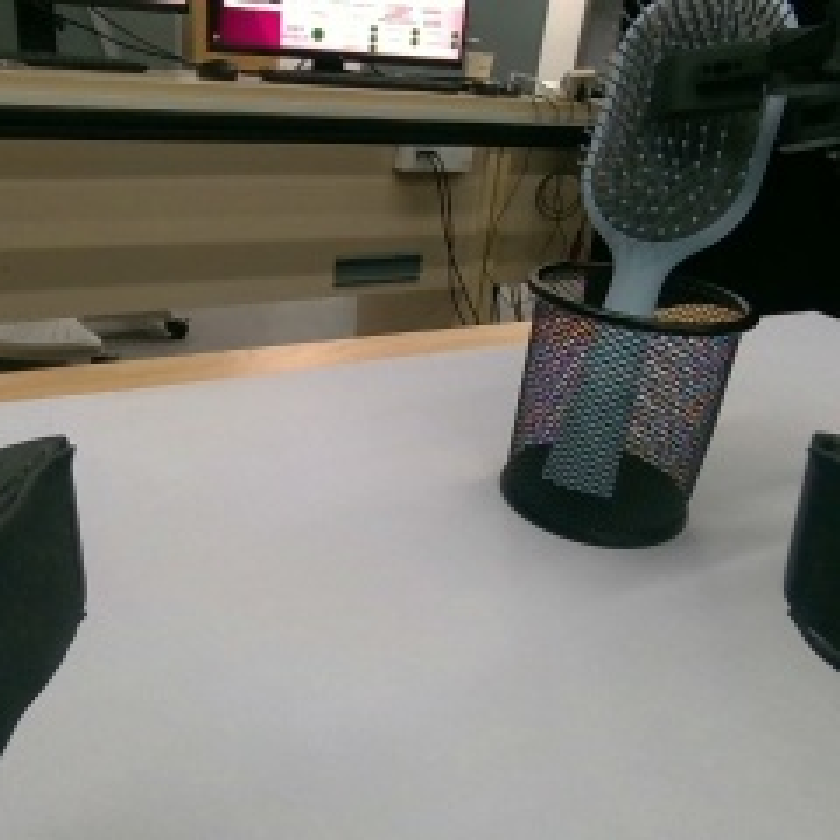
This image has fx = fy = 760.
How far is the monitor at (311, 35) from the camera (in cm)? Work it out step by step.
Real size ≈ 59.2 cm
Endpoints: (208, 35), (463, 35)
Size in the image = 463 - 208 = 255 px
Distance = focal length · real size / size in the image = 760 · 59.2 / 255 = 176.4 cm
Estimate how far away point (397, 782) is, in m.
0.203
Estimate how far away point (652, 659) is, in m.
0.252
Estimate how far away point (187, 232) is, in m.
1.440
